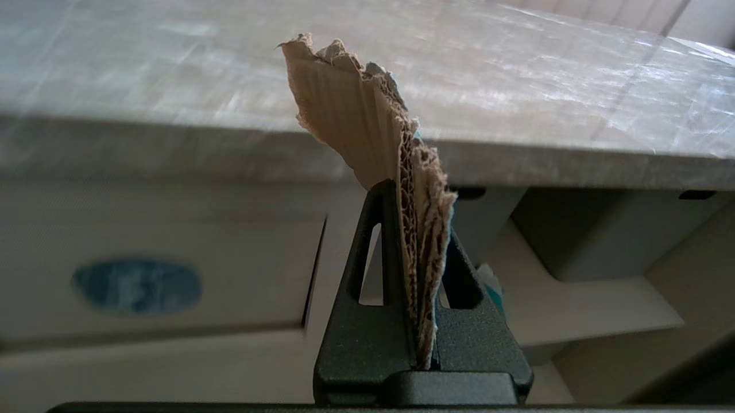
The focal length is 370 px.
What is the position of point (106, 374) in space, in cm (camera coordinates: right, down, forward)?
(-26.3, 16.4, 36.9)

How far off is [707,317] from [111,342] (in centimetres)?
103.3

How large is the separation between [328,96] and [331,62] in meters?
0.012

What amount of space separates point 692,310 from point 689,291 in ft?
0.126

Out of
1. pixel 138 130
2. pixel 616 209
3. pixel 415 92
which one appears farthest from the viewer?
pixel 616 209

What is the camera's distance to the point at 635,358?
2.960 ft

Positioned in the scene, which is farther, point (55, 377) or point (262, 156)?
point (55, 377)

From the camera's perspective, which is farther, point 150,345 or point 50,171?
point 150,345

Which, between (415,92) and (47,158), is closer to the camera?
(47,158)

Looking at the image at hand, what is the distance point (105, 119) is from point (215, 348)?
0.301 m

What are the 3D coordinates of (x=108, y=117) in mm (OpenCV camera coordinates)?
(-123, -45, 175)

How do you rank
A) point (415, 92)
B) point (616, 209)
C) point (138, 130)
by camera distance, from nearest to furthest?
point (138, 130) → point (415, 92) → point (616, 209)

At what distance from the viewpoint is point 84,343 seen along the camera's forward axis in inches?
13.69

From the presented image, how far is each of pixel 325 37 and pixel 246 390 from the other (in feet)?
1.413

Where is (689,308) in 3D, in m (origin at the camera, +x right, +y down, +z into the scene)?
(0.688, 0.210, 0.790)

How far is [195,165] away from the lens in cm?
20.1

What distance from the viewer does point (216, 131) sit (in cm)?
19.1

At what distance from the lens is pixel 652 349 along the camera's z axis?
86.4 cm

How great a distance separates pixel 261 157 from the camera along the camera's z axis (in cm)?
20.7

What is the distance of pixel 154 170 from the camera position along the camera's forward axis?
197mm

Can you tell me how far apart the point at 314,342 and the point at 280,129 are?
0.322 m

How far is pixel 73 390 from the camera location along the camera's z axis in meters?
0.362

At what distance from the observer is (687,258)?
0.796 m
